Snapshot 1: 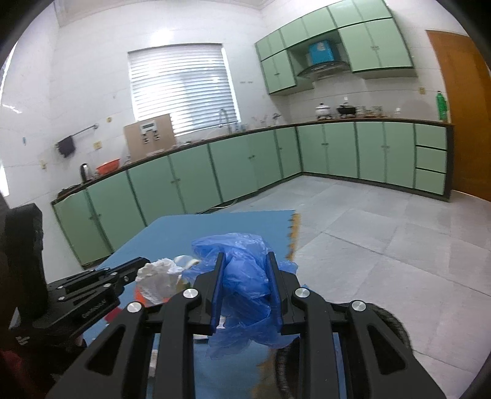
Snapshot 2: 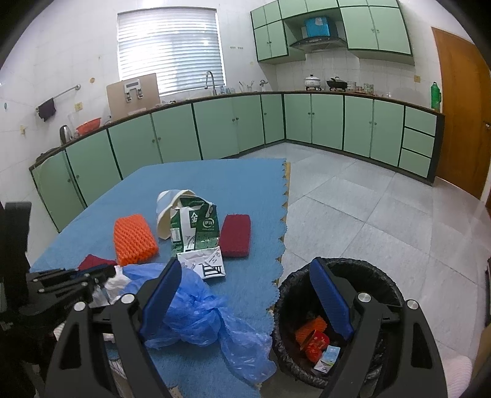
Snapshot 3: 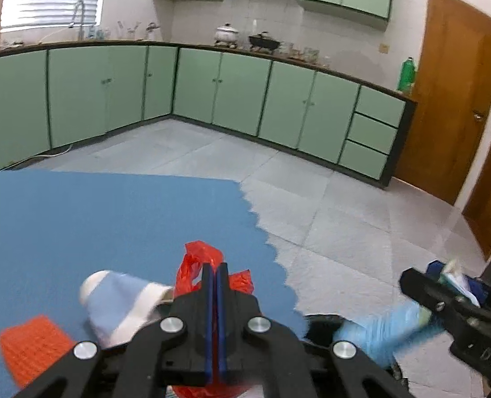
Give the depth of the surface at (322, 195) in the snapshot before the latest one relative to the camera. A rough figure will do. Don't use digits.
four feet
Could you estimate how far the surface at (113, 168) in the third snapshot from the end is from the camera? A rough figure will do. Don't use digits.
five feet
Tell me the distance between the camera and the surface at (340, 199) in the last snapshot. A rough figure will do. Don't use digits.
six feet
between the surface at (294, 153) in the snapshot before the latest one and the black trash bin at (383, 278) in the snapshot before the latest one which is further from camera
the surface at (294, 153) in the snapshot before the latest one
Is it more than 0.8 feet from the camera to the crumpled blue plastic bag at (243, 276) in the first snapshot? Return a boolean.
false
